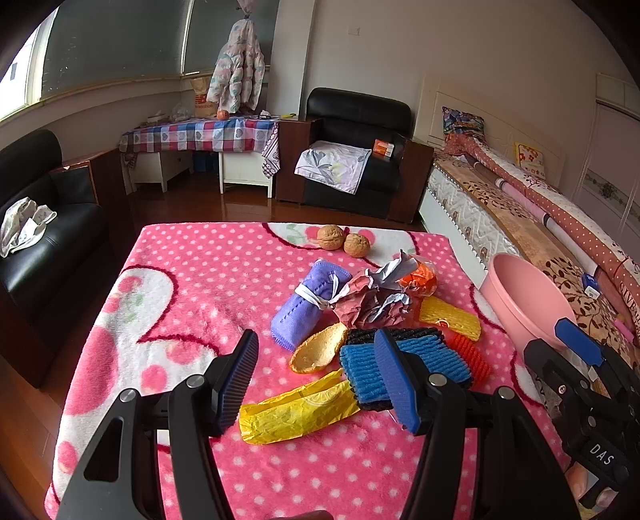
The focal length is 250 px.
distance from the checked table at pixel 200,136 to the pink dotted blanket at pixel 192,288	148.0 centimetres.
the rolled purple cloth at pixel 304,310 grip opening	3.5 centimetres.
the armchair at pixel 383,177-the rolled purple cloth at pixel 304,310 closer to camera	The rolled purple cloth.
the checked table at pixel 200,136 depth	128.2 centimetres.
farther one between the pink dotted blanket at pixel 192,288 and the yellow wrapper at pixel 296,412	The pink dotted blanket.
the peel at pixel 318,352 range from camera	21.9 centimetres.
